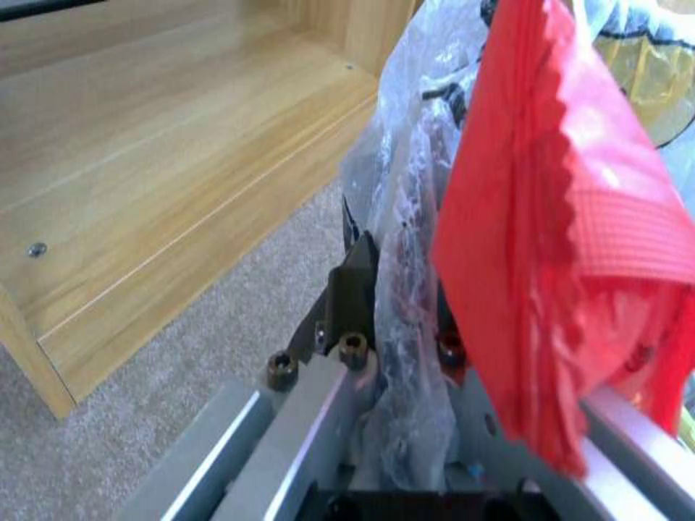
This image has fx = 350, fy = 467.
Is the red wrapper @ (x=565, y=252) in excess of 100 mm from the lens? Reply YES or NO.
NO
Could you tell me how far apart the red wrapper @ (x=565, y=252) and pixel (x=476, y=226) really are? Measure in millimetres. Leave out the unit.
21
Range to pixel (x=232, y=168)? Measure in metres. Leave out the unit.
0.419
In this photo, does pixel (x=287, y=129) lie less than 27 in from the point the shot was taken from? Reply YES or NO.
YES
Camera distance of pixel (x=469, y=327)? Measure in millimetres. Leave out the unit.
87
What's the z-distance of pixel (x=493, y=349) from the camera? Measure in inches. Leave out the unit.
3.2
